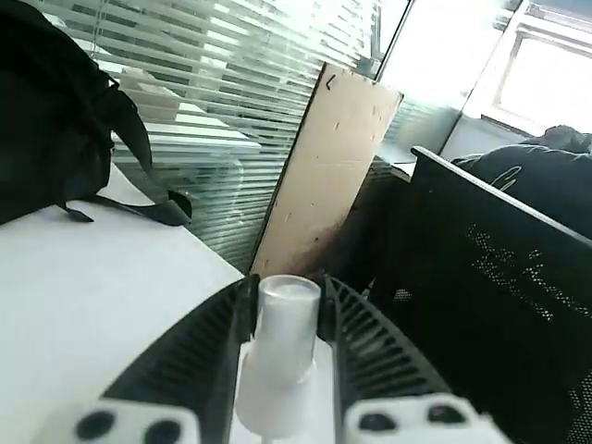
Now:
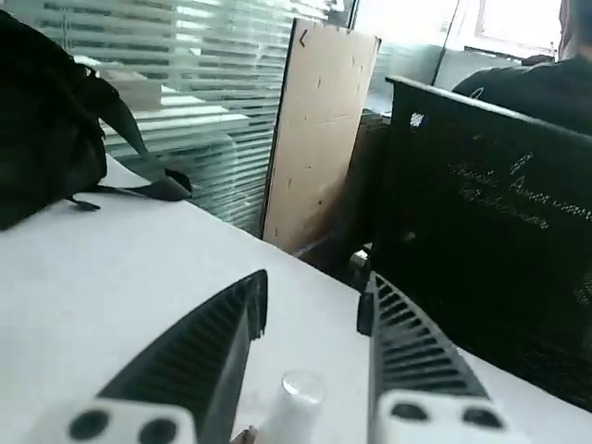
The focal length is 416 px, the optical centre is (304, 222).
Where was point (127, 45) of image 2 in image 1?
[155, 59]
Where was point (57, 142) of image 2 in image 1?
[64, 148]
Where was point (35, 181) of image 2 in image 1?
[33, 184]
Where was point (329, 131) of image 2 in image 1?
[337, 173]
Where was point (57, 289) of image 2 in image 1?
[31, 307]
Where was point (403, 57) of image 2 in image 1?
[422, 114]
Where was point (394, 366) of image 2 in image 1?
on the gripper
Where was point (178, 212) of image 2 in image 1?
[175, 236]
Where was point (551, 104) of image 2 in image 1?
[564, 197]
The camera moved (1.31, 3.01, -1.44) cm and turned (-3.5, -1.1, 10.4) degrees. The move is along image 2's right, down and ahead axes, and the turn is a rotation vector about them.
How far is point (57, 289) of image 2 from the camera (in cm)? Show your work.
In image 1: (31, 307)
Lens distortion: small
Corrected for the turn = (31, 307) rotated by (3.5, 1.1, -10.4) degrees = (63, 326)
Shift in y = 326 - 289 = 37 px
Pixels from centre = 326 - 222 = 104 px
Depth = (focal length × move down - pixels from centre × move ahead) / shift = (416 × 3.01 - 104 × (-1.44)) / 37 = (1252.16 - (-149.76)) / 37 = 1401.92 / 37 = 37.9 cm
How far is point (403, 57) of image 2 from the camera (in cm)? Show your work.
In image 1: (422, 114)
Lens distortion: small
Corrected for the turn = (422, 114) rotated by (3.5, 1.1, -10.4) degrees = (409, 65)
Shift in y = 65 - 57 = 8 px, too small to triangulate
Depth by eye ≈ 151.6 cm
